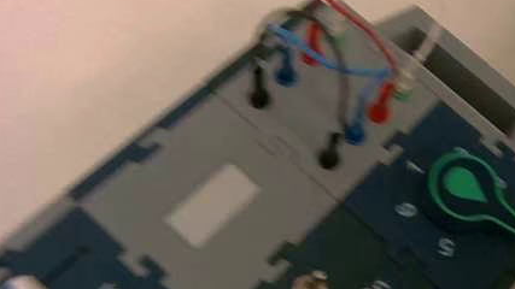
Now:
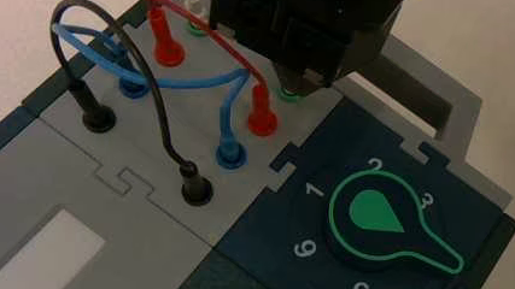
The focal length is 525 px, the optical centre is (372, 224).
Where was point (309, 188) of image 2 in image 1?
[410, 165]
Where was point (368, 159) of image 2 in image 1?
[456, 148]
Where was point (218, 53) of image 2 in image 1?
[347, 58]
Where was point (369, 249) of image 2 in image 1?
[460, 211]
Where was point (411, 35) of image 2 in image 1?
[481, 60]
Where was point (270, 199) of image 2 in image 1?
[381, 170]
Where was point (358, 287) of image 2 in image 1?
[445, 243]
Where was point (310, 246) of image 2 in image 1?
[410, 208]
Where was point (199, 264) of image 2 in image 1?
[327, 212]
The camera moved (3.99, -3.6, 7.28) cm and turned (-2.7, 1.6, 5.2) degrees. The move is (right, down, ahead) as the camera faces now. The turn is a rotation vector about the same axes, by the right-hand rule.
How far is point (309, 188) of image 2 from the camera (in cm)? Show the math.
In image 1: (410, 165)
Lens distortion: small
With the camera's turn undone = (410, 165) rotated by (2.7, -1.6, -5.2) degrees = (389, 137)
Disparity in x = 389 - 309 = 80 px
Pixels from centre = 389 - 372 = 17 px
Depth = (focal length * move right - pixels from centre * move ahead) / disparity = (525 * 3.99 - 17 * 7.28) / 80 = (2094.75 - 123.76) / 80 = 1970.99 / 80 = 24.6 cm
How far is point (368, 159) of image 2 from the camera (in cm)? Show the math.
In image 1: (456, 148)
Lens distortion: small
With the camera's turn undone = (456, 148) rotated by (2.7, -1.6, -5.2) degrees = (433, 116)
Disparity in x = 433 - 368 = 65 px
Pixels from centre = 433 - 372 = 61 px
Depth = (focal length * move right - pixels from centre * move ahead) / disparity = (525 * 3.99 - 61 * 7.28) / 65 = (2094.75 - 444.08) / 65 = 1650.67 / 65 = 25.4 cm
